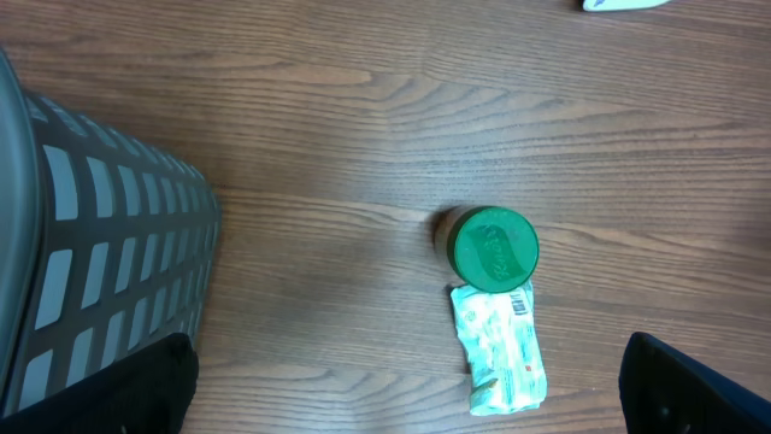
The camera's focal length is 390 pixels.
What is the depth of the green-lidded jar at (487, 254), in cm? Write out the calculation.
Physical size ≈ 6.3 cm
Opposite edges: (487, 206), (487, 291)
Size in pixels = 291 − 206 = 85 px
Distance from the camera = focal length × physical size ÷ size in pixels = 390 × 6.3 ÷ 85 = 28.9 cm
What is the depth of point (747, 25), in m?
0.384
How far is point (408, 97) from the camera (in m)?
0.368
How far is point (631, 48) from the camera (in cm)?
37.8
